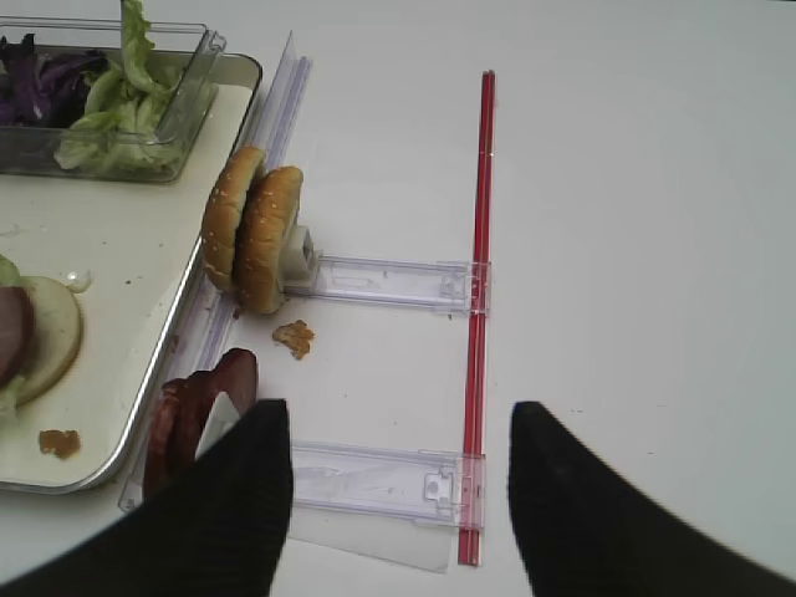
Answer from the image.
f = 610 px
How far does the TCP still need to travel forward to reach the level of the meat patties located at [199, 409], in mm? Roughly 153 millimetres ahead of the tips.
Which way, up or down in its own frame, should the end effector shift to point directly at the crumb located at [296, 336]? In the end effector's frame, the vertical direction toward the crumb located at [296, 336] is down.
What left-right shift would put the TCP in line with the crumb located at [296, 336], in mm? 64 millimetres to the left to line up with the crumb located at [296, 336].
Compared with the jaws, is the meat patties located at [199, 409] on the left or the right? Easy: left.
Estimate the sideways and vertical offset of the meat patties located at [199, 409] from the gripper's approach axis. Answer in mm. To center the meat patties located at [199, 409] on the tool axis, the gripper moves 97 millimetres to the left and 93 millimetres down.
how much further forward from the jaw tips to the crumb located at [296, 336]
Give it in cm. 24.1 centimetres along the approach axis.
